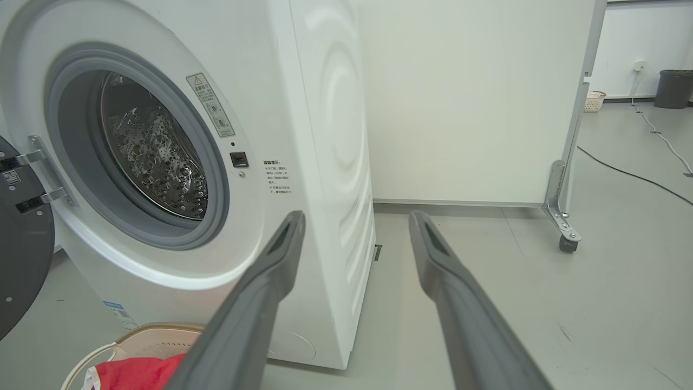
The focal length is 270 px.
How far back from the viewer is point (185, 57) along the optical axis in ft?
0.977

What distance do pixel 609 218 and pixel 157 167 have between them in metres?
1.352

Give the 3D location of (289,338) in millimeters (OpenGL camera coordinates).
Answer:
(-107, -270, -496)

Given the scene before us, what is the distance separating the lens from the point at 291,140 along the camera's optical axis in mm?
306

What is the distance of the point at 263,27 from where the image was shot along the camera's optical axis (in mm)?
255

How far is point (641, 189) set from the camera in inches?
39.99

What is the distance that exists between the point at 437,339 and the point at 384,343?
0.117 meters

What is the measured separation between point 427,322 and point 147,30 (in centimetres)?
72.5

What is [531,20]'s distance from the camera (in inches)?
25.53

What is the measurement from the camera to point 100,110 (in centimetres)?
46.1

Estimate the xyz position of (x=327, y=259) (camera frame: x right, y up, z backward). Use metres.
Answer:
(-0.029, -0.100, -0.412)

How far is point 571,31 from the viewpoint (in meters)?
0.638

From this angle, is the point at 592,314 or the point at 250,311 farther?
the point at 592,314

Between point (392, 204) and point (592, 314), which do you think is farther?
point (392, 204)

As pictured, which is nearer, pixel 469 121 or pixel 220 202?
pixel 220 202

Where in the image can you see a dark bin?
(672,88)

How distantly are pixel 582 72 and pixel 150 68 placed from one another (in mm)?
949

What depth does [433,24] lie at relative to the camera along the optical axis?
704 millimetres
